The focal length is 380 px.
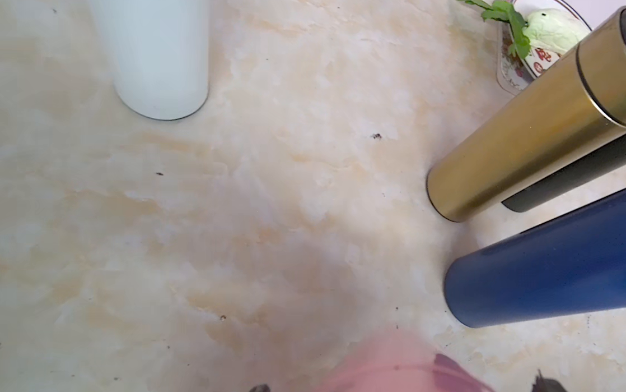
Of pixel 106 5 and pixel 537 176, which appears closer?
pixel 106 5

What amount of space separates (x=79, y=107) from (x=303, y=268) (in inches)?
7.69

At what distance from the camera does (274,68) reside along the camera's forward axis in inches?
14.65

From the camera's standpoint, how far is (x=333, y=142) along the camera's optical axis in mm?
362

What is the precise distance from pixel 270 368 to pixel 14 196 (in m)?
0.196

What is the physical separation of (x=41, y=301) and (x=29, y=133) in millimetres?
108

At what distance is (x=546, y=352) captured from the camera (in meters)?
0.344

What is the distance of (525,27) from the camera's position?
453 mm

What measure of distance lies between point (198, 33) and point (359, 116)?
167 millimetres

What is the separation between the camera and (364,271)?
327mm

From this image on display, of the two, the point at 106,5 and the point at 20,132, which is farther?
the point at 20,132

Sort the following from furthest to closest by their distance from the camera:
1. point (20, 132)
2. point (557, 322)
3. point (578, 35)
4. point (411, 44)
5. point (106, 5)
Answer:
point (578, 35)
point (411, 44)
point (557, 322)
point (20, 132)
point (106, 5)

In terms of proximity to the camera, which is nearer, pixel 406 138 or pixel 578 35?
pixel 406 138

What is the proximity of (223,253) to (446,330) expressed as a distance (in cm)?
20.2

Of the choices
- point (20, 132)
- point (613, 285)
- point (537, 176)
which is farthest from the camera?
point (20, 132)

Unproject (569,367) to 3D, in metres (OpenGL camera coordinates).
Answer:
(0.268, -0.169, -0.345)

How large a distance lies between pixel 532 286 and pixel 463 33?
13.84 inches

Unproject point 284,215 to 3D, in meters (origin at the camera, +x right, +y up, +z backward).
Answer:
(-0.020, -0.015, -0.327)

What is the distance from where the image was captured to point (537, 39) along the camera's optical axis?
1.519 feet

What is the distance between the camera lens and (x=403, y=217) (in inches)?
13.96

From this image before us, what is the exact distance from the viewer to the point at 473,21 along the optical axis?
1.579 ft

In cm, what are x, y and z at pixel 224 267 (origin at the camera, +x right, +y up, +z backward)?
(-6.2, -5.0, -30.3)

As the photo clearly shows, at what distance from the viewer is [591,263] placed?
190 mm
